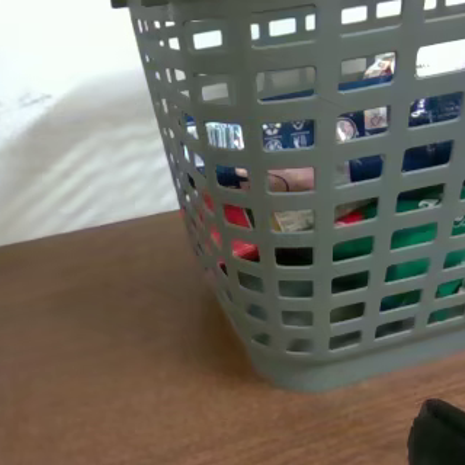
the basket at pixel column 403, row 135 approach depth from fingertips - 6 in
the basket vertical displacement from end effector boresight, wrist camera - up by 1 in
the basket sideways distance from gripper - right by 4 in
